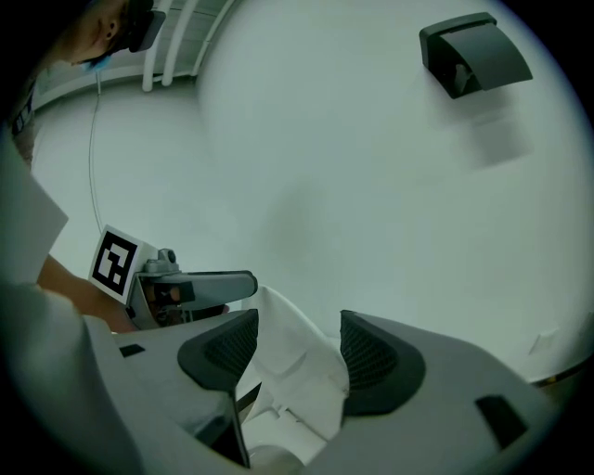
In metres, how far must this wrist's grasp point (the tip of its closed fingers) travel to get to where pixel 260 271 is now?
0.792

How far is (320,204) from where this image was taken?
40.2 centimetres

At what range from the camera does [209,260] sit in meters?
0.708

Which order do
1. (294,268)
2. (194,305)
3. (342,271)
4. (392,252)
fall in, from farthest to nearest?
(294,268)
(342,271)
(392,252)
(194,305)

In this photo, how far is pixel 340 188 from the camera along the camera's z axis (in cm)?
34.4

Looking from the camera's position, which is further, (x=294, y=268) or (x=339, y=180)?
(x=294, y=268)

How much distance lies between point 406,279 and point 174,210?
1.065m

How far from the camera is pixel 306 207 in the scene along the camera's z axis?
442 millimetres

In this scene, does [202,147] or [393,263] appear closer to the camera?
[393,263]

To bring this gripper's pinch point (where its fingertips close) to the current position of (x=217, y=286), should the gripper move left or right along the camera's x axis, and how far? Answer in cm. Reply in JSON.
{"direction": "left", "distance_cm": 7.5}

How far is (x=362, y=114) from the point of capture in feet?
0.765

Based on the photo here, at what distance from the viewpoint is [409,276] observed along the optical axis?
28.5 cm

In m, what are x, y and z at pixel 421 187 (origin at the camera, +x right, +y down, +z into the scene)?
(0.251, -0.099, 0.216)

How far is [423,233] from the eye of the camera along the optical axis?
239 millimetres

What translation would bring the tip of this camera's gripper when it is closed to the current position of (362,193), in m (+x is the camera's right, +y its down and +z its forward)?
(0.165, -0.158, 0.202)

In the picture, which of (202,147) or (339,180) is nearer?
(339,180)

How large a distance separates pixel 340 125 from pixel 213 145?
91.9cm

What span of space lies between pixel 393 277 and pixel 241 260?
78.3 cm

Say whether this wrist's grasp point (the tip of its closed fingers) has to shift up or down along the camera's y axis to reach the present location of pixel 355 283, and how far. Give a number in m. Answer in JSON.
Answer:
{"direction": "down", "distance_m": 0.092}

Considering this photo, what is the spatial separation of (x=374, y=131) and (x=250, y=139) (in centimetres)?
49.8

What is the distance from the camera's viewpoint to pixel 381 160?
252 millimetres

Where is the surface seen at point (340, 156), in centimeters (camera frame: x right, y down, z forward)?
(10.8, -20.1, 30.9)

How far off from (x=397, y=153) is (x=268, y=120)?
17.06 inches

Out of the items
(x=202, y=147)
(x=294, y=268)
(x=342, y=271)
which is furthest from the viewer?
(x=202, y=147)

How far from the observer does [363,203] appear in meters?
0.316

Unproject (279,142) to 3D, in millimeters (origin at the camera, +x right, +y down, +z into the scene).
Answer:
(-56, -320, 416)

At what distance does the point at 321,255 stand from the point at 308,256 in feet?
0.202
